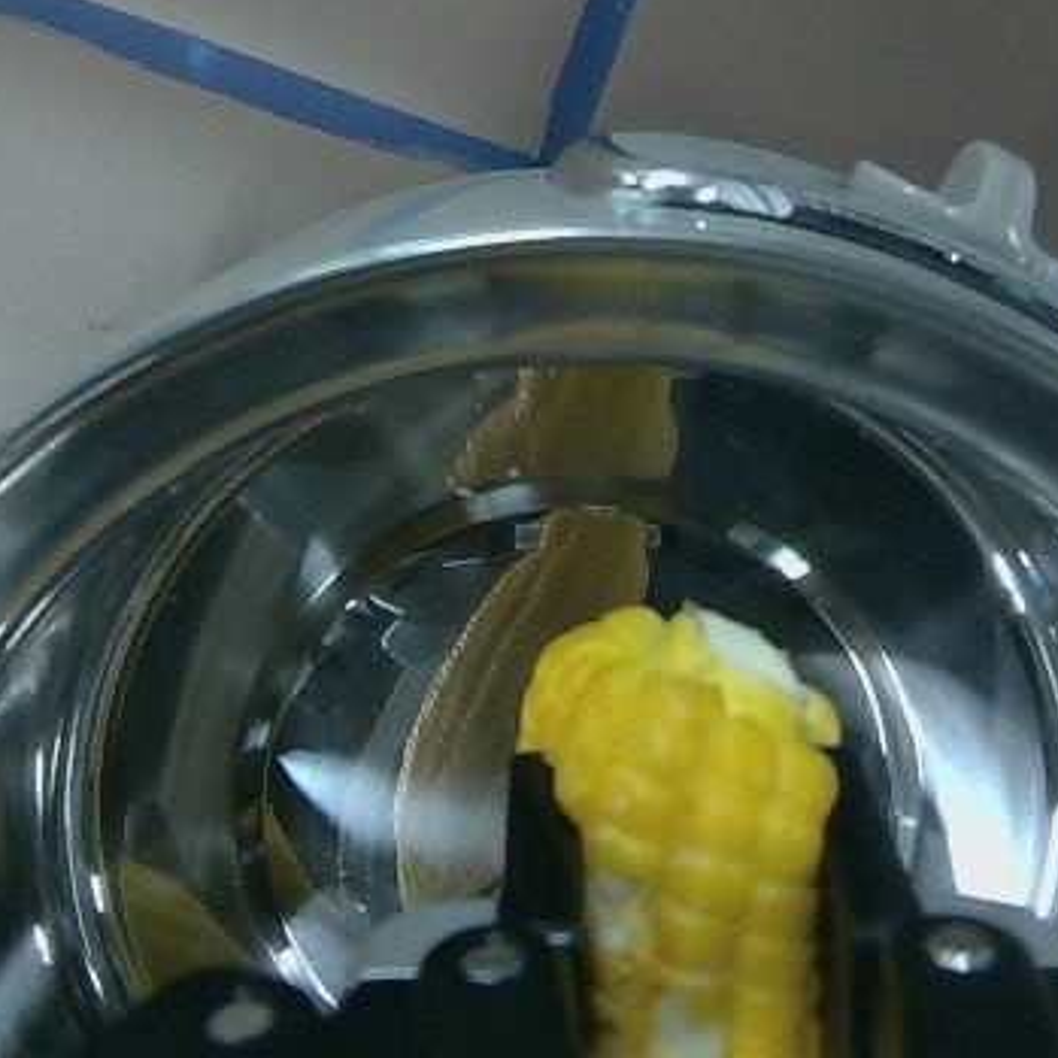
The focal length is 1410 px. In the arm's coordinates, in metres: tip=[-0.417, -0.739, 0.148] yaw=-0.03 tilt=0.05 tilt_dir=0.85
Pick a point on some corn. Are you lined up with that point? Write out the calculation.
Corn: pixel (680, 738)
Going straight down, the gripper lands at: (681, 840)
Gap right in the image ≈ -0.001 m
Gap up in the image ≈ 0.015 m
Image right, in the arm's axes = (cos(yaw), sin(yaw)) = (cos(-0.03), sin(-0.03)) = (1.000, -0.030)
Image up, in the arm's axes = (-sin(yaw), cos(yaw)) = (0.030, 1.000)
Move = gap right * image right + gap up * image up = -0.001 * (1.000, -0.030) + 0.015 * (0.030, 1.000) = (-0.001, 0.015) m
Goal = tip + move = (-0.417, -0.739) + (-0.001, 0.015) = (-0.418, -0.724) m
Length of the move = sqrt((-0.001)^2 + 0.015^2) = 0.015 m
Lined up (within 0.02 m)? 0.015 < 0.02, so yes
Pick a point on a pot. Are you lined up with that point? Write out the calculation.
Pot: pixel (110, 732)
Going straight down, the gripper lands at: (681, 840)
Gap right in the image ≈ -0.092 m
Gap up in the image ≈ -0.016 m, after correcting for the viewing angle (in raw pixels, the point is above the landing spot)
Image right, in the arm's axes = (cos(yaw), sin(yaw)) = (cos(-0.03), sin(-0.03)) = (1.000, -0.030)
Image up, in the arm's axes = (-sin(yaw), cos(yaw)) = (0.030, 1.000)
Move = gap right * image right + gap up * image up = -0.092 * (1.000, -0.030) + (-0.016) * (0.030, 1.000) = (-0.092, -0.013) m
Goal = tip + move = (-0.417, -0.739) + (-0.092, -0.013) = (-0.509, -0.752) m
Length of the move = sqrt((-0.092)^2 + (-0.013)^2) = 0.093 m
Lined up (within 0.02 m)? 0.093 >= 0.02, so no
